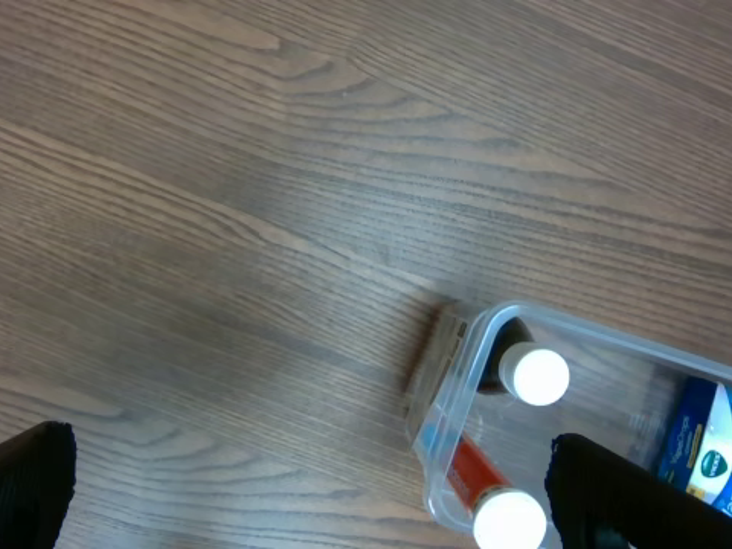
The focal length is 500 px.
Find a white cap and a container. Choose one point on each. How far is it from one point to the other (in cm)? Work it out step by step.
White cap: pixel (532, 368), depth ≈ 25.0 cm
Container: pixel (615, 406), depth ≈ 37.8 cm
Gap in the image plane ≈ 13.4 cm
Depth gap = 37.8 − 25.0 = 12.8 cm
Total distance = √(gap in the image plane² + depth gap²) = √(13.4² + 12.8²) = 18.5 cm
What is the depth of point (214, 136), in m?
0.34
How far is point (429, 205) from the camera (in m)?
0.36
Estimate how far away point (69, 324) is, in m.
0.35
